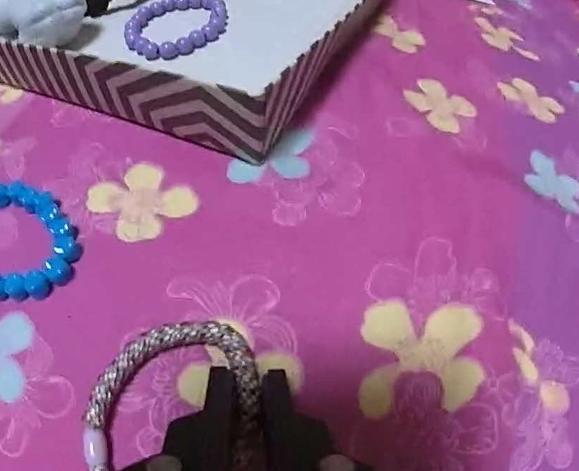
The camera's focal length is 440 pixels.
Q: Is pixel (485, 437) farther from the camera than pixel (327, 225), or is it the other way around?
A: Pixel (327, 225) sits farther back.
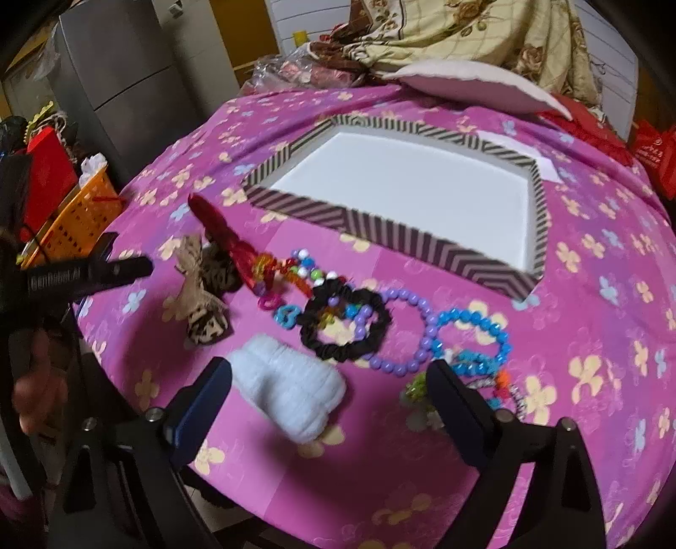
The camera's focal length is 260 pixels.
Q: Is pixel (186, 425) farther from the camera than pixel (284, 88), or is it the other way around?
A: Pixel (284, 88) sits farther back.
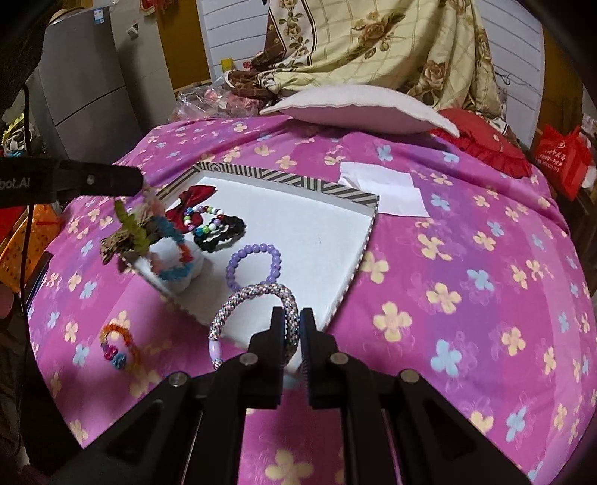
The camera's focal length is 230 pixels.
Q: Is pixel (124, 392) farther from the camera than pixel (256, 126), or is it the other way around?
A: Pixel (256, 126) sits farther back.
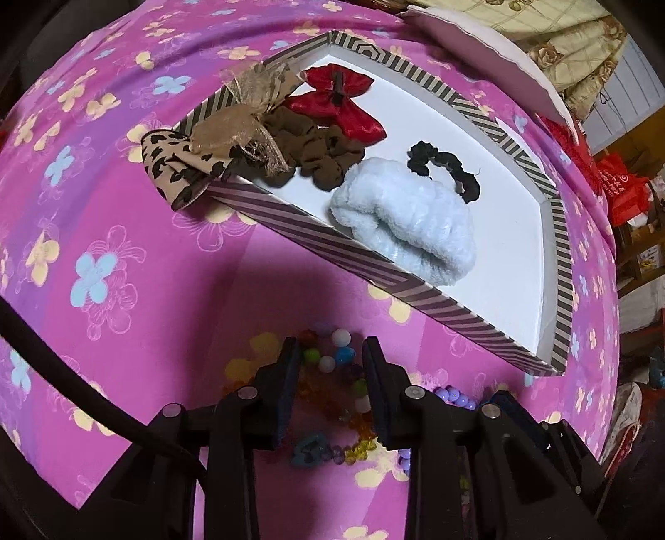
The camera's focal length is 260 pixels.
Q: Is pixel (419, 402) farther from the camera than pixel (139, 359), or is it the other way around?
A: Pixel (139, 359) sits farther back.
